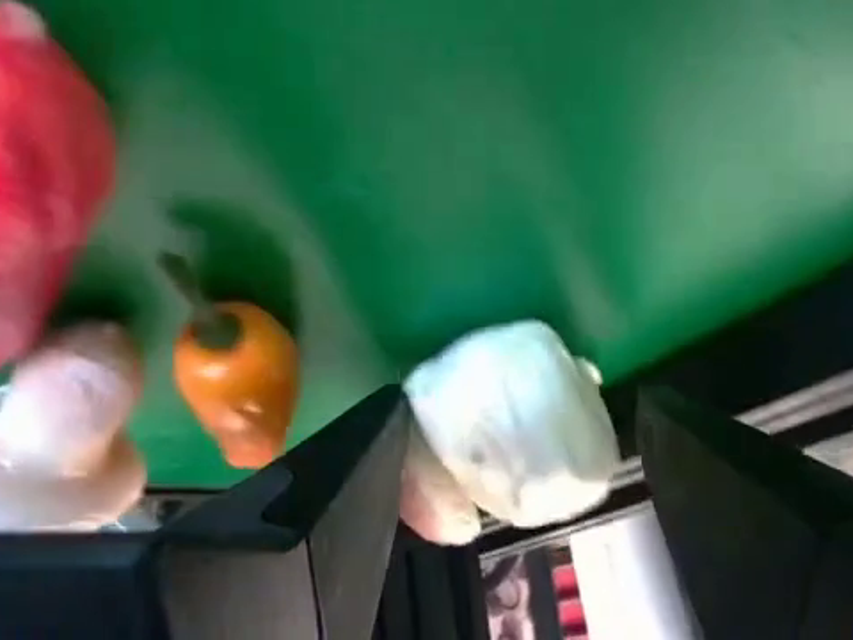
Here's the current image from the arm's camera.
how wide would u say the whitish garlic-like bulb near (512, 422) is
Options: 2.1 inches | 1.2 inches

1.2 inches

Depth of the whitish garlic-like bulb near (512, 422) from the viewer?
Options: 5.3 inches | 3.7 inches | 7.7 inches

3.7 inches

